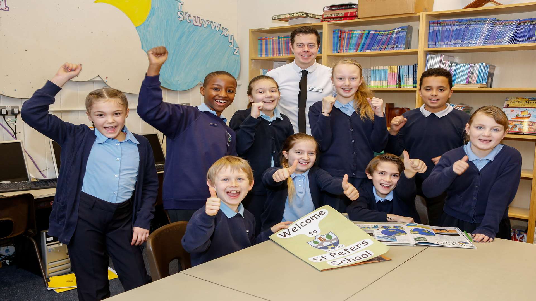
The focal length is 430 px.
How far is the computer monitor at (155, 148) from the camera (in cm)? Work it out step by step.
Endpoints: (149, 134), (163, 163)
Real span ≈ 31.3 cm
Apparent span = sqrt((163 - 149)^2 + (163 - 134)^2) = 32 px
Depth = focal length * real span / apparent span = 430 * 31.3 / 32 = 420.6 cm
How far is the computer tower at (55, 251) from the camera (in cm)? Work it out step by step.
Endpoints: (47, 230), (56, 276)
Real span ≈ 34.8 cm
Apparent span = sqrt((56 - 47)^2 + (276 - 230)^2) = 47 px
Depth = focal length * real span / apparent span = 430 * 34.8 / 47 = 318.4 cm
